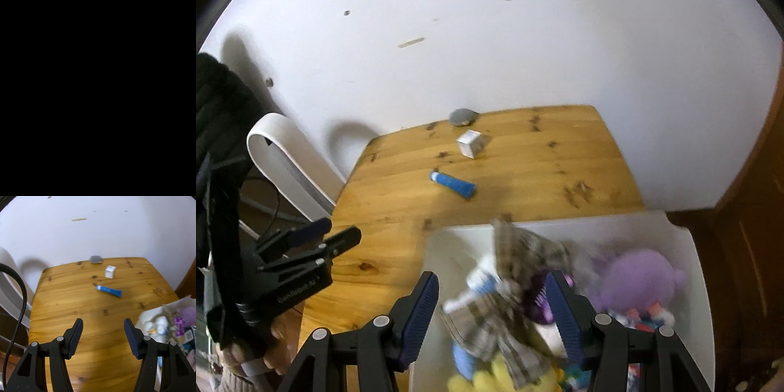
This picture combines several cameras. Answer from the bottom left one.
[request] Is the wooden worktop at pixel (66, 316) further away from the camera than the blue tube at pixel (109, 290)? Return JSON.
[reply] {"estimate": false}
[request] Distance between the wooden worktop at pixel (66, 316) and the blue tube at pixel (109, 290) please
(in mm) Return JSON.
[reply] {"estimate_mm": 178}
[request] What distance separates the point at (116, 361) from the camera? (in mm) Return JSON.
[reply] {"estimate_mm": 197}
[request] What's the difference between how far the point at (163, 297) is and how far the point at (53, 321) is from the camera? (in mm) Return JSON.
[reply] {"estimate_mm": 58}
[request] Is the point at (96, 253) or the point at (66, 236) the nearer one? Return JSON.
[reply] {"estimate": "point at (66, 236)"}
